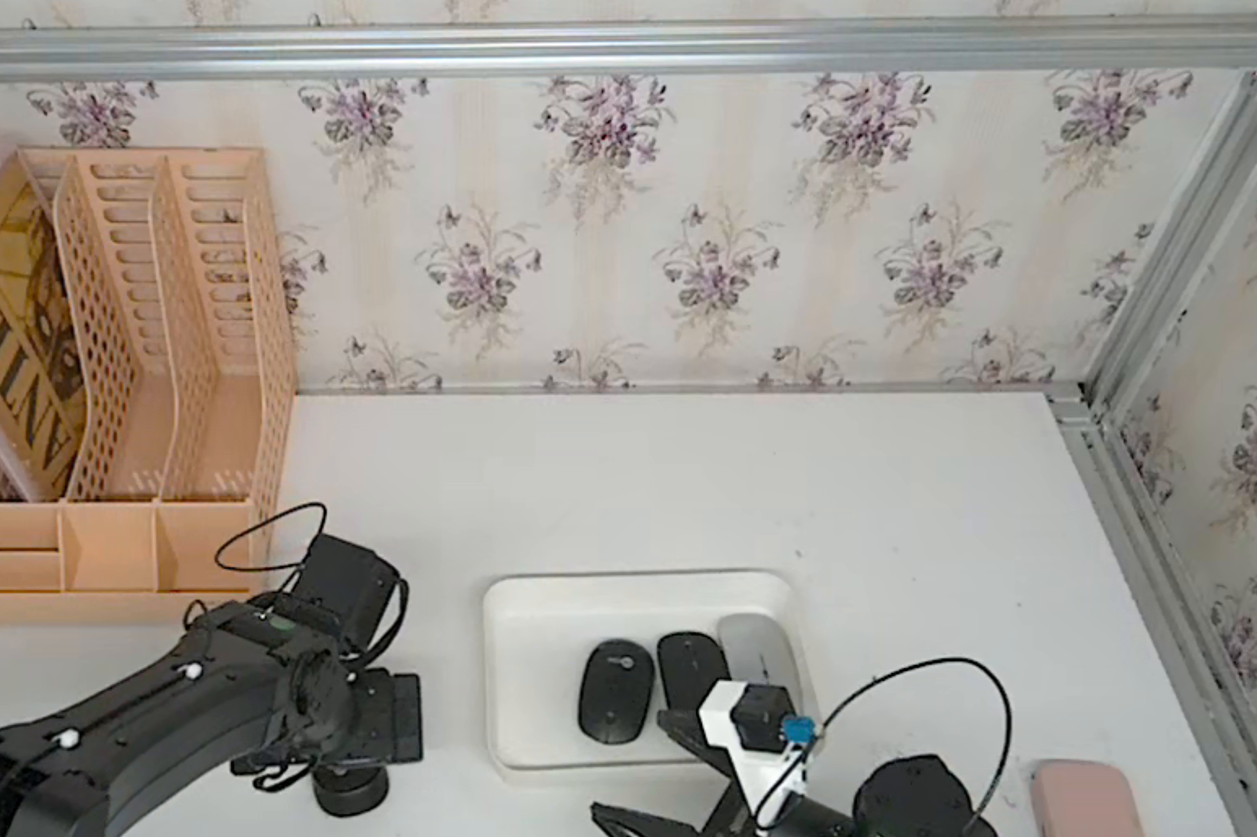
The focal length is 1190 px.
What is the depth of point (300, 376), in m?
1.24
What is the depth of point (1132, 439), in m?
1.25
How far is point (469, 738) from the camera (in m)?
0.98
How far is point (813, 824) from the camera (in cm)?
72.1
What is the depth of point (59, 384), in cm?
106.3
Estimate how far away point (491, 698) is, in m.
1.00
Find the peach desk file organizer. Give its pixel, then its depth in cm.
(62, 381), 106.6 cm
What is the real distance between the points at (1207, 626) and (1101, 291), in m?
0.34
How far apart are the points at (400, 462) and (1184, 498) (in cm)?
77.9
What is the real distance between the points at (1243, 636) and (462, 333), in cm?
78.2
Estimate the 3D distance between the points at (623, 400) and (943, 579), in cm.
37.0
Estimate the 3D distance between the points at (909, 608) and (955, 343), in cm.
32.7
